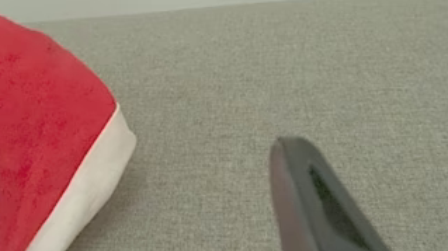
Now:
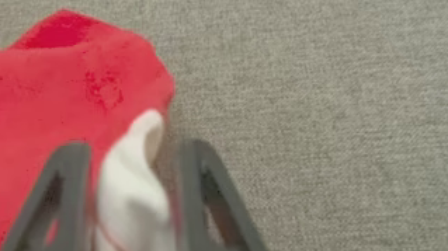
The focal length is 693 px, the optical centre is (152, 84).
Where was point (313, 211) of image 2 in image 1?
out of view
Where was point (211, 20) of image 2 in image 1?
out of view
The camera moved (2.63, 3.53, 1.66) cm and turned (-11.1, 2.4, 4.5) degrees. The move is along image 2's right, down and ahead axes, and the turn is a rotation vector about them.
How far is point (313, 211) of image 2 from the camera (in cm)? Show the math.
In image 1: out of view, so can't triangulate
Depth by eye ≈ 17.5 cm
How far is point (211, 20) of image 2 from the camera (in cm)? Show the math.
In image 1: out of view, so can't triangulate
Depth by eye ≈ 23.1 cm
